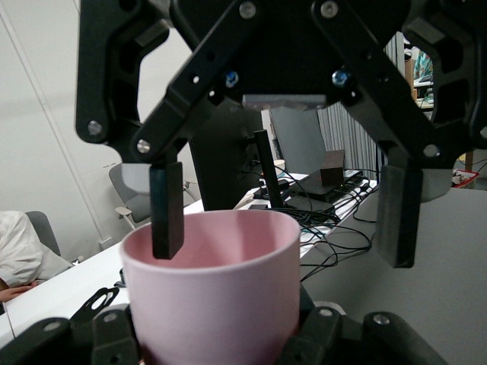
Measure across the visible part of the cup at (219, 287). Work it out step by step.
True size ≈ 5.9 cm
Endpoints: (127, 287), (299, 287)
Size in pixels = 299 - 127 = 172 px
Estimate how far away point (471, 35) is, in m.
0.097
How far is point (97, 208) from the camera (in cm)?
213.5
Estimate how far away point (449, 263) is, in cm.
66.6
